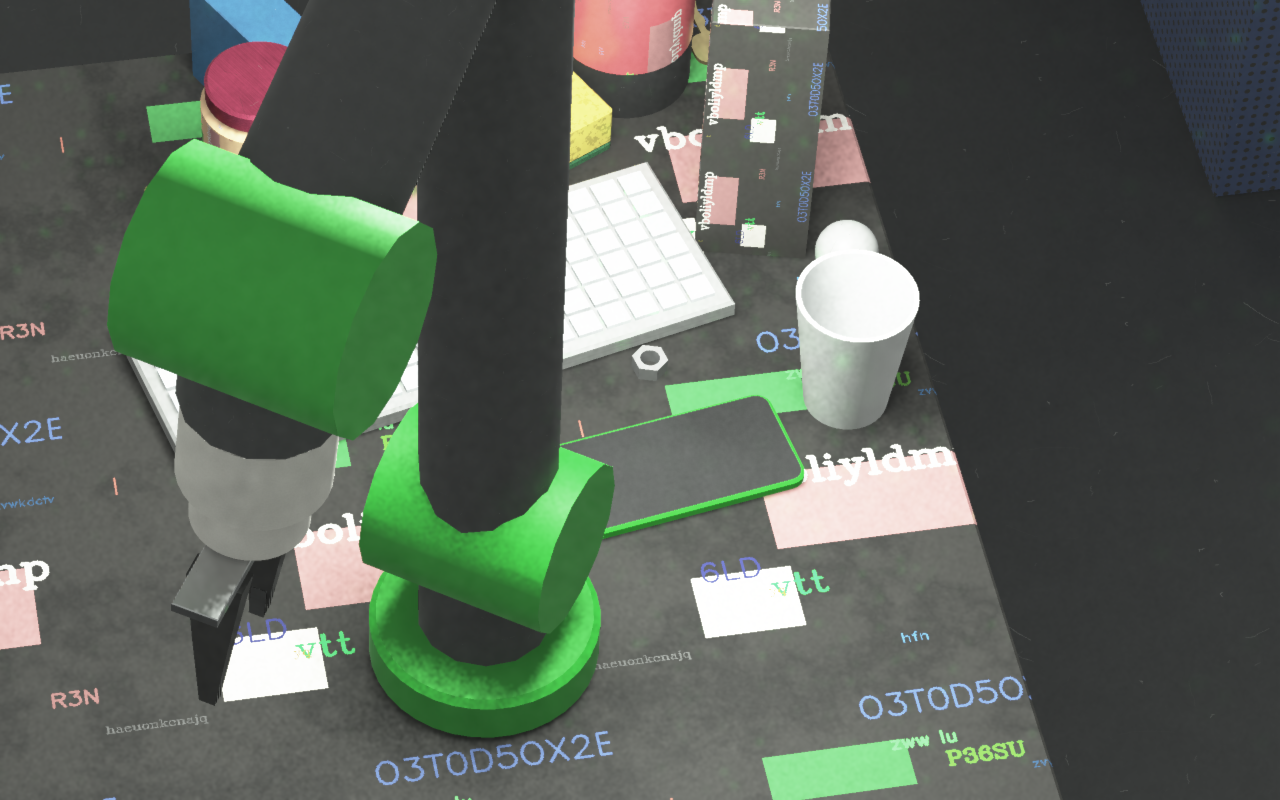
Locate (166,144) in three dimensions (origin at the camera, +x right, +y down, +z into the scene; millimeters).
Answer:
(-301, -163, 2838)

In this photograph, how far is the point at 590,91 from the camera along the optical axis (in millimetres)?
2834

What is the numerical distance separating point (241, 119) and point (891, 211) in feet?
4.867

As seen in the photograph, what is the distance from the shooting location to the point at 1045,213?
13.397 ft

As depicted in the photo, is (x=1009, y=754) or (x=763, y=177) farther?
(x=763, y=177)

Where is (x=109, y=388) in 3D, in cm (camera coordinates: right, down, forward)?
(-32.2, -0.7, 270.6)

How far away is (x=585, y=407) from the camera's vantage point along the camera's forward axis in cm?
271.2

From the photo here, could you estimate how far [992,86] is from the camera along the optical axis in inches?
164.77

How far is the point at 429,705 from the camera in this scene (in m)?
2.534

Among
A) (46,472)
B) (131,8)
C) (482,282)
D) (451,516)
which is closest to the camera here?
(482,282)

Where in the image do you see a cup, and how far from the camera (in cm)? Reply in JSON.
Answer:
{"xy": [852, 334], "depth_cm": 272.1}

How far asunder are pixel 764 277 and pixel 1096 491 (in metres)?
1.143

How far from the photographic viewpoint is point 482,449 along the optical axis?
239.0 centimetres

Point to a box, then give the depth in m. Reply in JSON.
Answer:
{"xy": [761, 125], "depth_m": 2.708}

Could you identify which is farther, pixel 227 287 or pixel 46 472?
pixel 46 472

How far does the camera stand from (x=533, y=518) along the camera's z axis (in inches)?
96.07

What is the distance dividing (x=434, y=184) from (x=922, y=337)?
5.818 feet

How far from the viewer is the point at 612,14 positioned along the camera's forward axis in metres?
2.800

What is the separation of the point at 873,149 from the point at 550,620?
1.700 metres
